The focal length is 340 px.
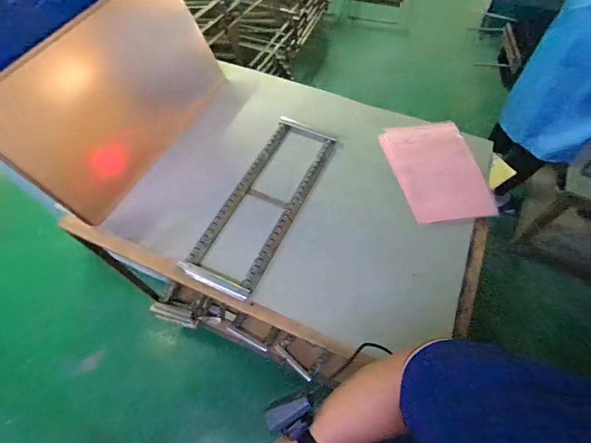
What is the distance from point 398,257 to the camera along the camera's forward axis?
894mm

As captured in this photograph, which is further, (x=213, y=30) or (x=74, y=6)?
(x=213, y=30)

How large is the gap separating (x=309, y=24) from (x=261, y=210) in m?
2.021

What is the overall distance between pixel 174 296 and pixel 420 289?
3.234ft

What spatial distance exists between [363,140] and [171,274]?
2.121 feet

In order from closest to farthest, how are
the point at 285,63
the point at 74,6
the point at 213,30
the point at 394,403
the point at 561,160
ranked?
the point at 394,403 → the point at 74,6 → the point at 213,30 → the point at 561,160 → the point at 285,63

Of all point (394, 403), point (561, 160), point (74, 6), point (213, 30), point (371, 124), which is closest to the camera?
point (394, 403)

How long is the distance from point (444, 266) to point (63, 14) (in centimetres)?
103.6

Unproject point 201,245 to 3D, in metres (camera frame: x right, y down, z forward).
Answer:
(-0.221, 0.057, 0.811)

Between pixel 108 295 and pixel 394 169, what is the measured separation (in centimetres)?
180.6

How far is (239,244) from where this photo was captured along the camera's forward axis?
0.889 meters

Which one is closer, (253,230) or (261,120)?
(253,230)

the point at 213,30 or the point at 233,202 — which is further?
the point at 213,30

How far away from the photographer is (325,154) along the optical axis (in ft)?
3.115

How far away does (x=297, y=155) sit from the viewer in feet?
3.106

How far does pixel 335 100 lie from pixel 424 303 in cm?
62.0

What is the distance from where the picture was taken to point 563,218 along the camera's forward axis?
171.4 centimetres

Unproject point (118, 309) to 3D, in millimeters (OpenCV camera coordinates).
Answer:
(-949, 470, 1849)

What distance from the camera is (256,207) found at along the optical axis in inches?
35.32

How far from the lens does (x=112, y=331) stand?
174.8cm

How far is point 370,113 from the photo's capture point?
1009 millimetres

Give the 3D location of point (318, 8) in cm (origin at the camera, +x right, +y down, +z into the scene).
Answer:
(16.8, -156.5, 252.6)

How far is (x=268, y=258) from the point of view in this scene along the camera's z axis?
79.8 cm
